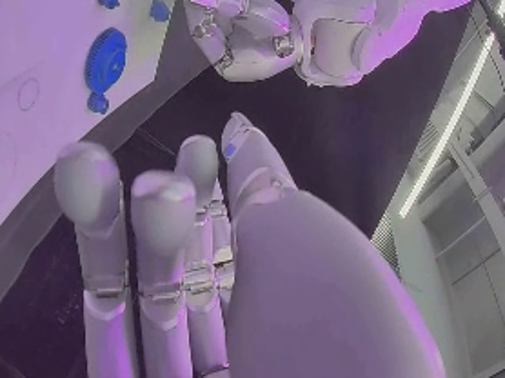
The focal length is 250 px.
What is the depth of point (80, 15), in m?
0.15
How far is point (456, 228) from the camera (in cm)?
241.2
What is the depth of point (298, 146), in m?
1.21
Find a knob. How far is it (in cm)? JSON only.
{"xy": [106, 62], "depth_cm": 20.4}
